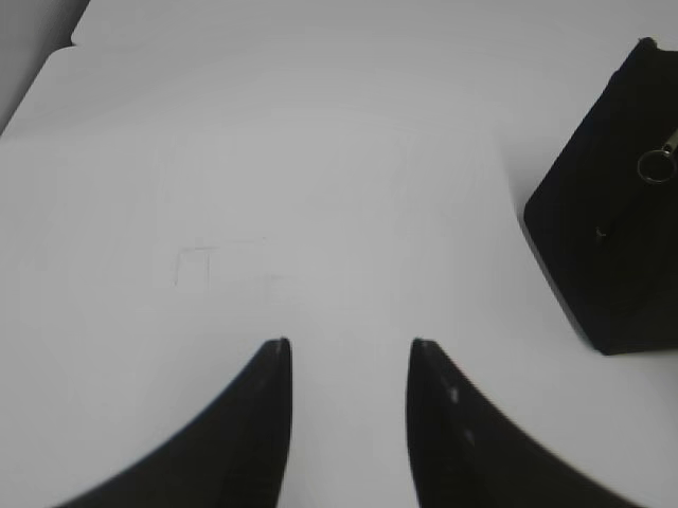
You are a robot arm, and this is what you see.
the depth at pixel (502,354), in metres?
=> About 0.328 metres from the camera.
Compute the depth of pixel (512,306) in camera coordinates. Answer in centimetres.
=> Close to 35.0 centimetres.
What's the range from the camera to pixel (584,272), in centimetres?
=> Maybe 33.1 centimetres.
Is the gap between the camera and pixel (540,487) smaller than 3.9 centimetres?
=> no
